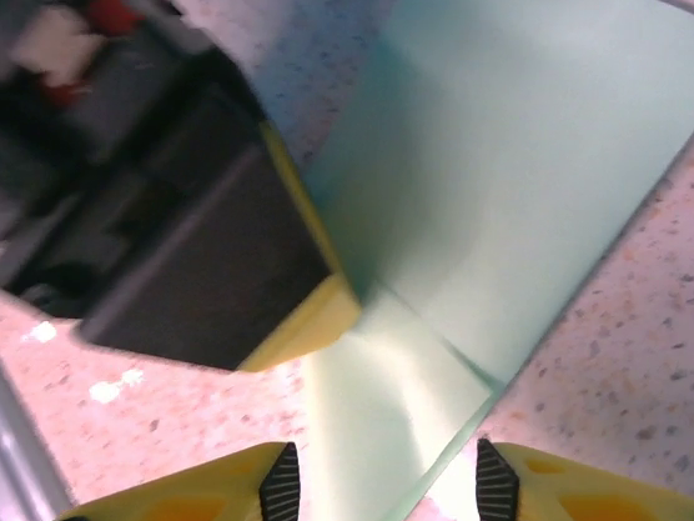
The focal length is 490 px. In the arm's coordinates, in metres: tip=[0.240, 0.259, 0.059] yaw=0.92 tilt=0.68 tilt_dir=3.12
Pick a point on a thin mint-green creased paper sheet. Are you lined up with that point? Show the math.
Thin mint-green creased paper sheet: pixel (519, 110)
Where the gripper would land, going straight down: (467, 416)
Gap right in the picture ≈ 0.018 m
Gap up in the picture ≈ 0.087 m
Picture right, in the arm's axes = (cos(yaw), sin(yaw)) = (cos(0.92), sin(0.92)) = (0.606, 0.796)
Picture up, in the arm's axes = (-sin(yaw), cos(yaw)) = (-0.796, 0.606)
Move = gap right × picture right + gap up × picture up = 0.018 × (0.606, 0.796) + 0.087 × (-0.796, 0.606) = (-0.058, 0.067) m
Target = tip + move = (0.240, 0.259) + (-0.058, 0.067) = (0.182, 0.326) m
Length of the move = √((-0.058)² + 0.067²) = 0.089 m
Lined up (within 0.02 m)? 0.089 ≥ 0.02, so no
